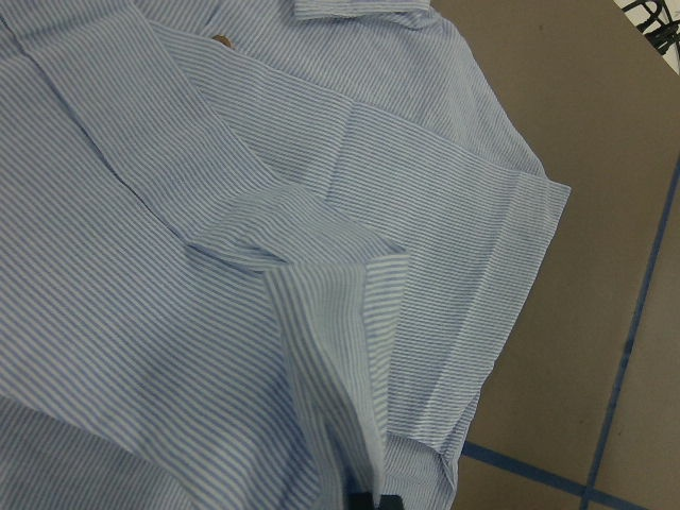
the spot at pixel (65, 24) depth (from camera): 9.1 inches.
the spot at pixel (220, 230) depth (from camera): 10.0 inches.
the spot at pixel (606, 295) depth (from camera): 16.9 inches.
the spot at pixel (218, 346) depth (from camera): 8.8 inches.
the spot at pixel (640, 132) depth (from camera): 17.8 inches.
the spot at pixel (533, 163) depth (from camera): 15.1 inches.
